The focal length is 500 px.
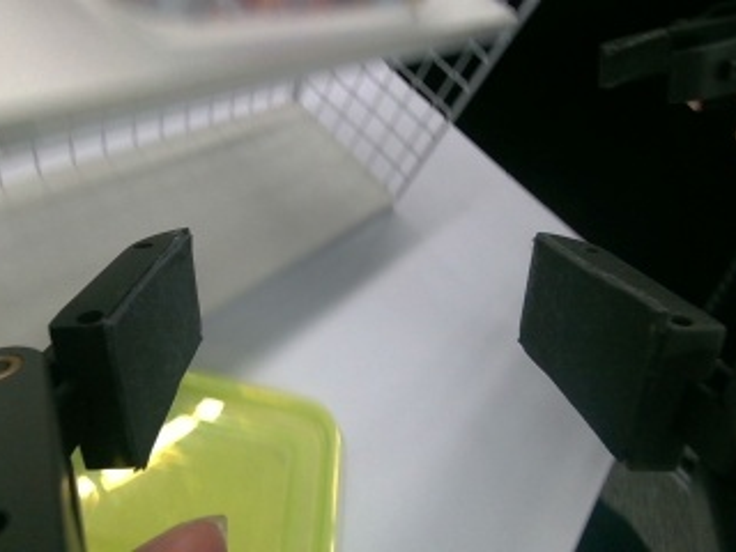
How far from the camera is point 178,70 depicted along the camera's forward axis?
0.548 ft

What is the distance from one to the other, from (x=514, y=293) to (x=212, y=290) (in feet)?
0.975

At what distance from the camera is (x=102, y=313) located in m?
0.072

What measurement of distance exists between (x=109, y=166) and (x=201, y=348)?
16.0 centimetres

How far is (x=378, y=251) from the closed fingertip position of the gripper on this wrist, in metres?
0.346

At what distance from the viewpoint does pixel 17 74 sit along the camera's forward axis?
0.438 feet

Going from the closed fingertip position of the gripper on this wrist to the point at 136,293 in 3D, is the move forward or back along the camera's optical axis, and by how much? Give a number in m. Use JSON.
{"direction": "back", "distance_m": 0.030}

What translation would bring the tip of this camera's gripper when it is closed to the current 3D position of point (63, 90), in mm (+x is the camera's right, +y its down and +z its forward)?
(-85, -49, 30)

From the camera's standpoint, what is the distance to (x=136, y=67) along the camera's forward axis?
158 millimetres

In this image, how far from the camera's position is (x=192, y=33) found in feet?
0.597

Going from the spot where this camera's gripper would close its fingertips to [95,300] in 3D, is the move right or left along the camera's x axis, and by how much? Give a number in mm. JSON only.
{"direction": "left", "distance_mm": 39}

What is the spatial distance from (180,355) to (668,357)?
8.5cm

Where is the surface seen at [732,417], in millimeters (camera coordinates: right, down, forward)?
(50, 19, 72)

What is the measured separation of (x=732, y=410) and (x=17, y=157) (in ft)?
1.335

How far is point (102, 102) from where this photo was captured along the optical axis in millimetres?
147

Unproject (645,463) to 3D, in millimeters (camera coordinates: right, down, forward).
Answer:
(45, 31, 85)

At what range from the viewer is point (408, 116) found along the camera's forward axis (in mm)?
621

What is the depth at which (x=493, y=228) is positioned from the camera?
55.2 centimetres

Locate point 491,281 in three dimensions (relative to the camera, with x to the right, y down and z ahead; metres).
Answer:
(0.118, 0.006, 0.496)

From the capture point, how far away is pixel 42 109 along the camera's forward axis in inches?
5.20

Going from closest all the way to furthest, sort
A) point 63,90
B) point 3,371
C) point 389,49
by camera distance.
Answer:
1. point 3,371
2. point 63,90
3. point 389,49

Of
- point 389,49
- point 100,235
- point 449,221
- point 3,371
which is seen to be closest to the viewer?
point 3,371

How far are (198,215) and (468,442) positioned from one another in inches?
10.38

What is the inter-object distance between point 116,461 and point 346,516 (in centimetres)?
25.5

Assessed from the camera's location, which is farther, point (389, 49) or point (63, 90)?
point (389, 49)

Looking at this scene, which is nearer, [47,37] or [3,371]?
[3,371]

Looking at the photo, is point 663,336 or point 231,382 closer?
point 663,336
